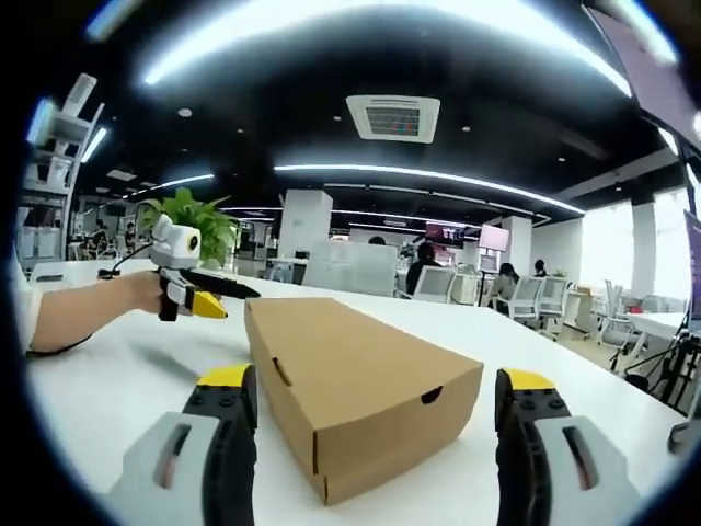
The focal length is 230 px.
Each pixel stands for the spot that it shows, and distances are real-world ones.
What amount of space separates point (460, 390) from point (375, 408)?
8.6cm

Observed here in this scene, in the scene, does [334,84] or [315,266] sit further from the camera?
[334,84]

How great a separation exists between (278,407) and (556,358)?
55.9 centimetres

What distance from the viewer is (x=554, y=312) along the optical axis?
2.446 metres

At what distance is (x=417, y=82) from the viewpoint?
169.6 cm

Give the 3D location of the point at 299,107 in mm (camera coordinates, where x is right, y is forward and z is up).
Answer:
(-831, 2196, 1916)

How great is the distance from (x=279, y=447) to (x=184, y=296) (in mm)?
206

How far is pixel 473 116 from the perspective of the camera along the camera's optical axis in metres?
2.058

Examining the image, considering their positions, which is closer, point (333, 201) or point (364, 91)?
point (364, 91)

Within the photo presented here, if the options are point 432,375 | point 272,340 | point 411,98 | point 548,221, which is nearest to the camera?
point 432,375

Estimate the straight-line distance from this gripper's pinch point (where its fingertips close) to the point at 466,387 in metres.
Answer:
0.087

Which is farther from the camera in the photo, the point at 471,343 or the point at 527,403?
the point at 471,343

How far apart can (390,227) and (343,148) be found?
86.96 inches

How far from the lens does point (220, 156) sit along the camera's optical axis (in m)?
3.206

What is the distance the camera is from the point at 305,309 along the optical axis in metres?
0.309

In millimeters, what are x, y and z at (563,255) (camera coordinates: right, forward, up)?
(4555, 3942, 260)

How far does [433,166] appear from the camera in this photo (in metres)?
3.529

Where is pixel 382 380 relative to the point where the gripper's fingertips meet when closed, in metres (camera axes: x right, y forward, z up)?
(-0.002, 0.014, -0.021)

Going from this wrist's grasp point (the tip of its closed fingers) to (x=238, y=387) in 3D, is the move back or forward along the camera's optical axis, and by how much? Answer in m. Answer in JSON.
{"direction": "back", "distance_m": 0.055}

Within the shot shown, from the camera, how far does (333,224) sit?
5046mm

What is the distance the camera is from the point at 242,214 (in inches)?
190.32

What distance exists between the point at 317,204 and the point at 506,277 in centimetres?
392.7

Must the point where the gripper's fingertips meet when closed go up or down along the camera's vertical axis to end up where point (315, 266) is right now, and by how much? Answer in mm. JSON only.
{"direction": "up", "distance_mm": 56}

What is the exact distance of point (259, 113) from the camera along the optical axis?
7.248ft

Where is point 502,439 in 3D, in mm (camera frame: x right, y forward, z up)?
(55, 63, -72)

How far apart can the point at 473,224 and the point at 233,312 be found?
5752 millimetres

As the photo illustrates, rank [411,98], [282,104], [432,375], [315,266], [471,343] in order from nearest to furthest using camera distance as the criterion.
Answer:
[432,375], [471,343], [315,266], [411,98], [282,104]
